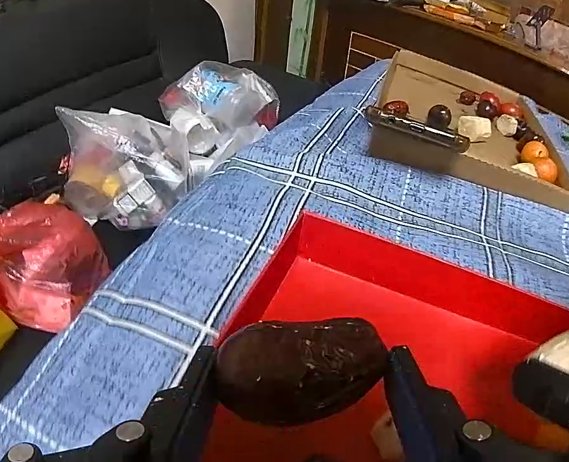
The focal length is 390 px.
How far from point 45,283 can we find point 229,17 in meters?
1.227

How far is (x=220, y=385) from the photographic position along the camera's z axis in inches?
3.96

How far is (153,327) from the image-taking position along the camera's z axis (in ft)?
0.585

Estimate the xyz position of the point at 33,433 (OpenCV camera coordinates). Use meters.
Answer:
(-0.111, 0.086, 0.126)

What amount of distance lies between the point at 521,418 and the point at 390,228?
0.158 metres

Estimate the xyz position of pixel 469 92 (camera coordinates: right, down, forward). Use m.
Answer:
(0.262, -0.203, 0.488)

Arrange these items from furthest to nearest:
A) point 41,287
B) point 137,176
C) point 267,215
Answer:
point 137,176 → point 41,287 → point 267,215

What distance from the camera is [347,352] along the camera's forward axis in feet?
0.335

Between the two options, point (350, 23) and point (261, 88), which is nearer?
point (261, 88)

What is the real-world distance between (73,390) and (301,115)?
307mm

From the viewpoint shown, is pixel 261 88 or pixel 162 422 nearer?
pixel 162 422

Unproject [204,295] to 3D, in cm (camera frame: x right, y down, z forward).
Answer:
(-4.1, 3.3, 19.6)

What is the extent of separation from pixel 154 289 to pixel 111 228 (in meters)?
0.574

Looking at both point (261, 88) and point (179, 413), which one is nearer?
point (179, 413)

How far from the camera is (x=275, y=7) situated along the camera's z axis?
1.190 metres

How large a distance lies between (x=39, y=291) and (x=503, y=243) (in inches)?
22.88

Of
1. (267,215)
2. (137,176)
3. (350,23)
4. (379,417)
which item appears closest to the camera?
(379,417)

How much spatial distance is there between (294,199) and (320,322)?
0.165 metres

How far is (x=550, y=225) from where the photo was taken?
28.3cm

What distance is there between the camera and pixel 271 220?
9.88 inches

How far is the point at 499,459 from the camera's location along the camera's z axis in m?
0.059

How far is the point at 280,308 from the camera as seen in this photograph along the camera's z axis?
0.657 feet

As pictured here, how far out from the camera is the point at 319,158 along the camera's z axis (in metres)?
0.306
